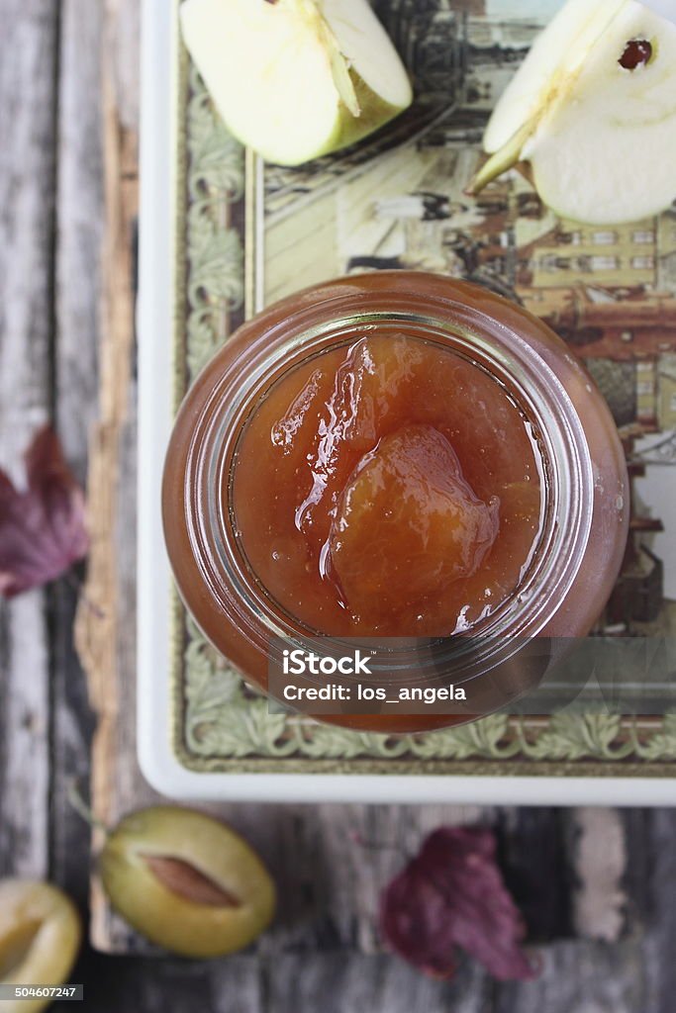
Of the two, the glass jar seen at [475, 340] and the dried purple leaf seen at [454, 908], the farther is the dried purple leaf.
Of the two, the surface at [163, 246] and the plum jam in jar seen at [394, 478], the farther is the surface at [163, 246].
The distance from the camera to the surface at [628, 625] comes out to 12.0 inches.
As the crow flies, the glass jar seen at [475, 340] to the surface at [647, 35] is 2.9 inches.
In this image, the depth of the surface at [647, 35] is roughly 11.3 inches.
